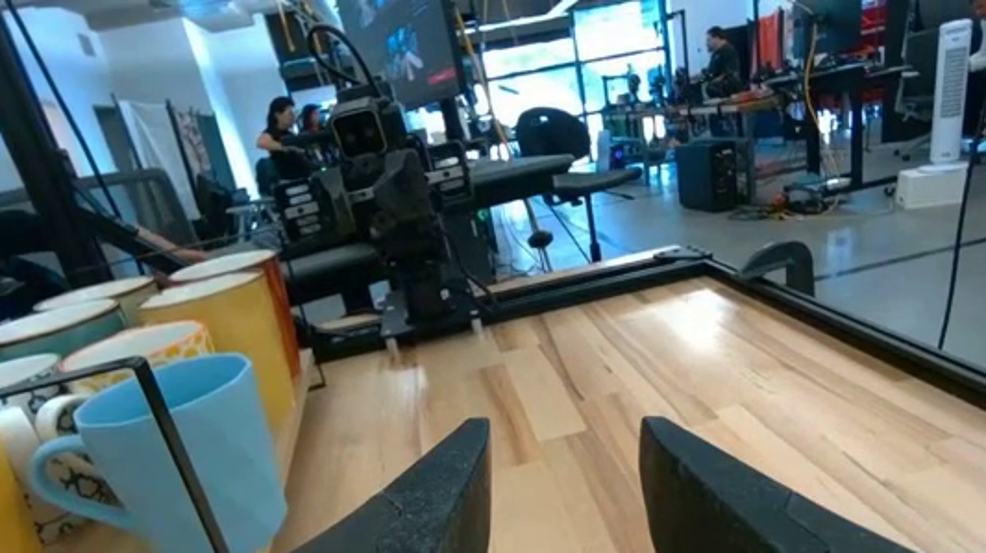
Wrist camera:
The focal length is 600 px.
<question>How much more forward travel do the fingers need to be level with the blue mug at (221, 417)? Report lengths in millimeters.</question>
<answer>Roughly 167 millimeters ahead of the tips.</answer>
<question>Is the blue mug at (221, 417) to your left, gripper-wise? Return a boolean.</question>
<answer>true</answer>
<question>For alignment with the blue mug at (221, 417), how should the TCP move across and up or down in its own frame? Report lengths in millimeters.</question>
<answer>Move 159 millimeters to the left and 86 millimeters down.</answer>
